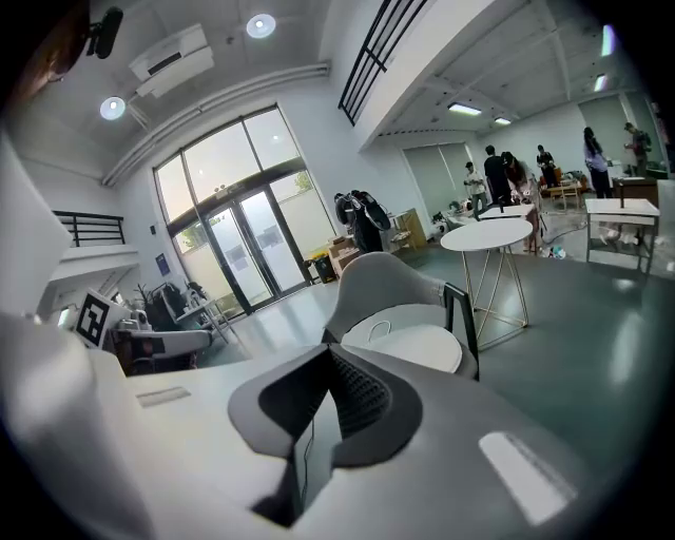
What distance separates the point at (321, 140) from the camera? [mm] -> 2837 mm.
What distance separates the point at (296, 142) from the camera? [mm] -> 2826 mm.
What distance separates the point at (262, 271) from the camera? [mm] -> 3238 mm.
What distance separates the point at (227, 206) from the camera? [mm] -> 2881 mm.
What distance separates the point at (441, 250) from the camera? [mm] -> 2539 mm.
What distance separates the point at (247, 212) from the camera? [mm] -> 3030 mm.
